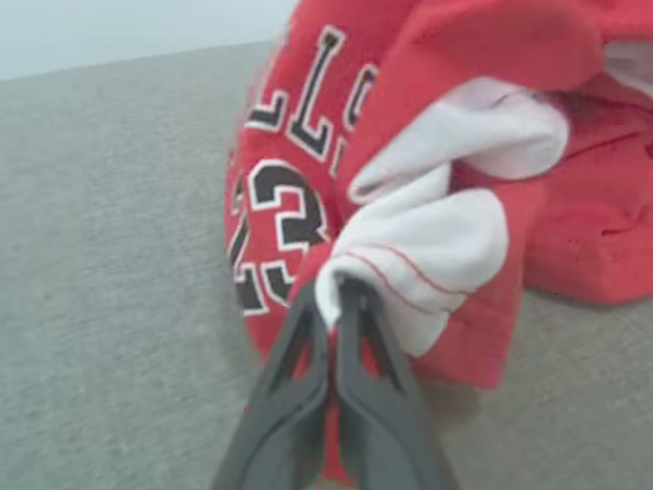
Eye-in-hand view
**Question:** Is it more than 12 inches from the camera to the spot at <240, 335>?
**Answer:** no

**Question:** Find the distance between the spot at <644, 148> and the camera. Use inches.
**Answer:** 7.9 inches

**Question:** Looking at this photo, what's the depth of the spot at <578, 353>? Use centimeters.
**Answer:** 17.4 centimeters

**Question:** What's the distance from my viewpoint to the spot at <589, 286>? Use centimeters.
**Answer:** 18.5 centimeters

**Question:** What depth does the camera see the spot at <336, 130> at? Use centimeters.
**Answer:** 13.6 centimeters

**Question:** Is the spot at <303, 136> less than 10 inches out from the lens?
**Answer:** yes

